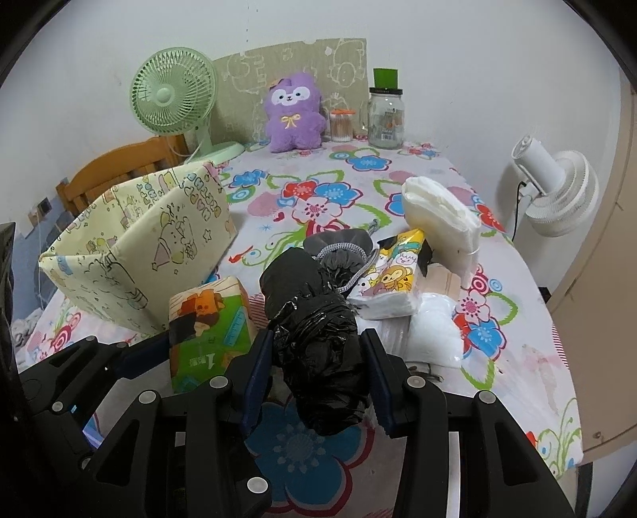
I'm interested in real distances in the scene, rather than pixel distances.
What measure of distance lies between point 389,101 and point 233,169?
0.362m

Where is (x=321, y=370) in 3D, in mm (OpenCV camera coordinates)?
(2, 42, 99)

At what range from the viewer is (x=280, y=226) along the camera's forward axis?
285 millimetres

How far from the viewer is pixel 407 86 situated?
468 millimetres

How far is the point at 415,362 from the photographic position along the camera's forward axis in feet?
0.411

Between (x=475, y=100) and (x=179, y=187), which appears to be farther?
(x=475, y=100)

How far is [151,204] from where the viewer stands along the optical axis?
0.836ft

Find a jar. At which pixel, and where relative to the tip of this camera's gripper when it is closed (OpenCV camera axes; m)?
(386, 115), offset (0.146, -0.367, 0.296)

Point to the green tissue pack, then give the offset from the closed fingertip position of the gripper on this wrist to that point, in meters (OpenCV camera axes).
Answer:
(207, 318), offset (-0.066, -0.009, 0.006)

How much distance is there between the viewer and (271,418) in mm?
136

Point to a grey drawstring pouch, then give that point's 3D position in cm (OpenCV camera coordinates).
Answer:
(339,249), at (1.7, -1.8, 18.9)

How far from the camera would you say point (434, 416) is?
0.057 metres

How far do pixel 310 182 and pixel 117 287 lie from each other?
0.312 metres

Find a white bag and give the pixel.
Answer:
[434,326]

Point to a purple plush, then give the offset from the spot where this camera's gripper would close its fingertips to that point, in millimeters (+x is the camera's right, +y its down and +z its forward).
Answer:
[294,115], offset (-50, -385, 334)

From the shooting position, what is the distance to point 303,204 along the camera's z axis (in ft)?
1.048

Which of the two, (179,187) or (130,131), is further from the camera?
(130,131)

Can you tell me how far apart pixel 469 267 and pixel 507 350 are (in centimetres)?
7.7

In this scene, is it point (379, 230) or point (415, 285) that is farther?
point (379, 230)

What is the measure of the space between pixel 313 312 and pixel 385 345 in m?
0.076

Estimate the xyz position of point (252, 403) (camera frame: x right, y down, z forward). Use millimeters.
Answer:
(-22, 45, 75)

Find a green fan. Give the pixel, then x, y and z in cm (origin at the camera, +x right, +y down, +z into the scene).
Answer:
[171,95], at (-29.8, -36.3, 33.7)

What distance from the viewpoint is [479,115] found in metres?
0.470
